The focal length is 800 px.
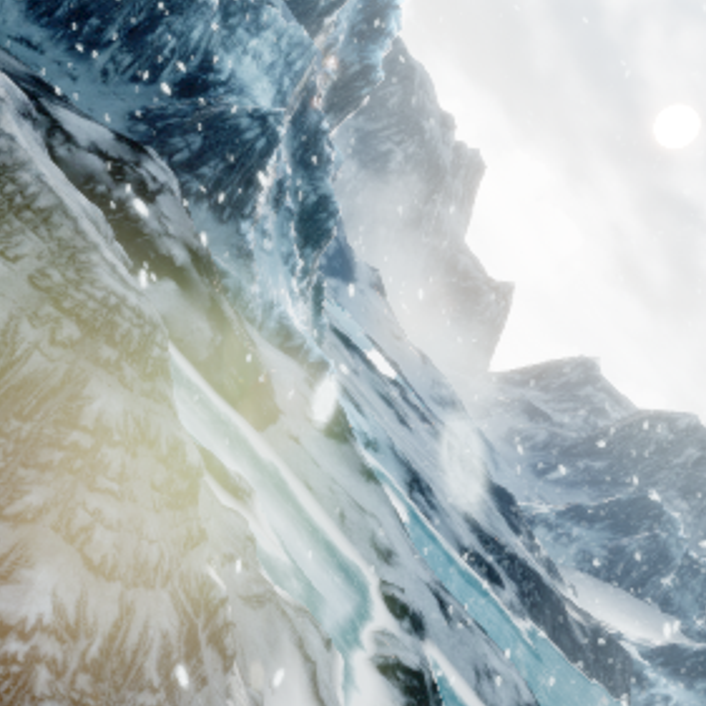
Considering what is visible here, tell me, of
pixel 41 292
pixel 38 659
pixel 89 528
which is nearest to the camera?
pixel 38 659

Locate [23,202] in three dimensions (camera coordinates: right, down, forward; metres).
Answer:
(-1.69, -0.77, 4.15)

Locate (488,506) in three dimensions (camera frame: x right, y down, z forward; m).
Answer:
(5.65, 6.39, 33.30)

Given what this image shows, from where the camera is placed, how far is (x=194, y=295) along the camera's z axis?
443 inches

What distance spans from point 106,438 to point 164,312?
696 cm

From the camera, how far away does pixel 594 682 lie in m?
24.6

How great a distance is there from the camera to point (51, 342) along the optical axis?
379 centimetres

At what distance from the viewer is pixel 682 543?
4623 centimetres

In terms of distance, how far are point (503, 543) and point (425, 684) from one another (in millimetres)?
16731

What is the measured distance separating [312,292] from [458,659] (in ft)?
42.7

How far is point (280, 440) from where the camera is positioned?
440 inches

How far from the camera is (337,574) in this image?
10082 millimetres

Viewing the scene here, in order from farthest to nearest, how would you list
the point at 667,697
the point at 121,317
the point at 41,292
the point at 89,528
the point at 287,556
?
the point at 667,697, the point at 287,556, the point at 121,317, the point at 41,292, the point at 89,528

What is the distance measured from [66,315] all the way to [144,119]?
1292 cm

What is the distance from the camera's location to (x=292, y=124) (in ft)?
66.4

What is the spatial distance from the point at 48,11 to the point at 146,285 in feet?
25.7

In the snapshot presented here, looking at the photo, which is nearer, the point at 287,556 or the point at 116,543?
the point at 116,543

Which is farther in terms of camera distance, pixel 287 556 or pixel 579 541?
pixel 579 541

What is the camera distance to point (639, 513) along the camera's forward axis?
4760 centimetres

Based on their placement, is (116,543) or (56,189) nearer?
(116,543)

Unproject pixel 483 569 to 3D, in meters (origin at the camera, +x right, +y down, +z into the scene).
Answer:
(3.27, 5.41, 20.00)

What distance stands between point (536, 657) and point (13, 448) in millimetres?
17485

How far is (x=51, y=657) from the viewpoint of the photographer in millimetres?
3163
